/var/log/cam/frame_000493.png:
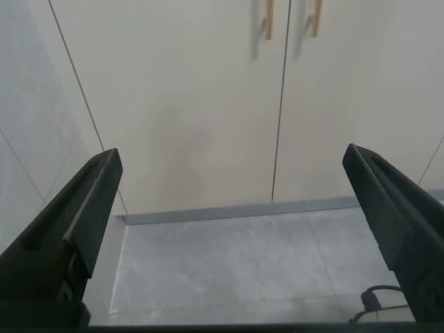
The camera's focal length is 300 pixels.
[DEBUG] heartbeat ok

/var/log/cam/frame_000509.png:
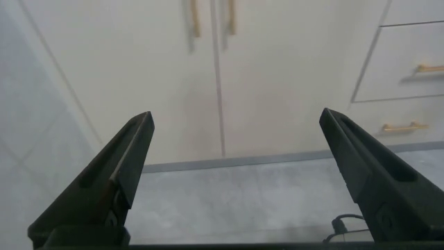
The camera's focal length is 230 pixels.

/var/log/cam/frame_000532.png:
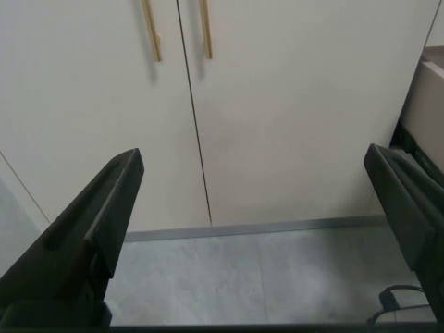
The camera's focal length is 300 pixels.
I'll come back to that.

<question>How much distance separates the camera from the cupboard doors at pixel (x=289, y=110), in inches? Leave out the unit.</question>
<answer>21.9</answer>
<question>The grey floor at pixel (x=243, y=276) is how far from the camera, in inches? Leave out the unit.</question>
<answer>30.2</answer>
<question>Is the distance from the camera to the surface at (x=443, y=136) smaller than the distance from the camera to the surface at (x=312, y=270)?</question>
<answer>yes</answer>
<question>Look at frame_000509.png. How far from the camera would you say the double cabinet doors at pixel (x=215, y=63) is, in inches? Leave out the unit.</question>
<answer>22.3</answer>
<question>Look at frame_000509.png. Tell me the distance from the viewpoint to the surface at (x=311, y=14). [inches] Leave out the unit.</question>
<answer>20.0</answer>
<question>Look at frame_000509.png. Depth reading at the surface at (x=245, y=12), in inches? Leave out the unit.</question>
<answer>19.5</answer>
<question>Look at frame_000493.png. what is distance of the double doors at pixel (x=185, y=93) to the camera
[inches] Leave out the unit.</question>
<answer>23.0</answer>
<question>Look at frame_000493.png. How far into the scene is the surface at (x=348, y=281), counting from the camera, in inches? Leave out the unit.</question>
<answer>30.2</answer>
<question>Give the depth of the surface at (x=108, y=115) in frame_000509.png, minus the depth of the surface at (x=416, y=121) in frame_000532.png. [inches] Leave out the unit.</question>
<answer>3.7</answer>
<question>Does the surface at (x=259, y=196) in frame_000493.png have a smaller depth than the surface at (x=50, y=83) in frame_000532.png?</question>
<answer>no</answer>
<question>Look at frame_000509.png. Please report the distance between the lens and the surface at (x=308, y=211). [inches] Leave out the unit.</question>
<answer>29.7</answer>
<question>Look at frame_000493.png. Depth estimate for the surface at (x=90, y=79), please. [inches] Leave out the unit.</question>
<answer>21.4</answer>
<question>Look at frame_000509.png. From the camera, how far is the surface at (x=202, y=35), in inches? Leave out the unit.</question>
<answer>20.4</answer>
